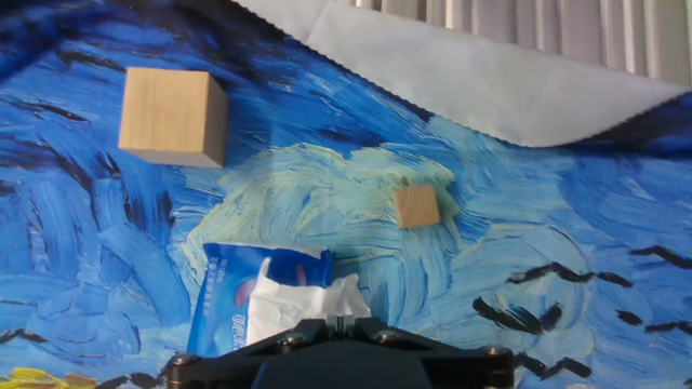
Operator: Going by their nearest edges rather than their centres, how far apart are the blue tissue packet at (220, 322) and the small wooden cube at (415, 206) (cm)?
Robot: 5.5
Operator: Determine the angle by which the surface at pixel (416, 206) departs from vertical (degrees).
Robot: 88
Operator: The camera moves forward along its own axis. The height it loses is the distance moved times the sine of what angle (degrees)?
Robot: 83
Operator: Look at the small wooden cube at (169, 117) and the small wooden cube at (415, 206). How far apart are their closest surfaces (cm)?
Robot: 13.5
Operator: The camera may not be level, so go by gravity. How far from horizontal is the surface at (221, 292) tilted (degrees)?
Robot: 11
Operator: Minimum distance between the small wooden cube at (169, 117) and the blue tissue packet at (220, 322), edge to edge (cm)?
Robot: 5.9
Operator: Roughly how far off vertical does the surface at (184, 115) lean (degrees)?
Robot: 89
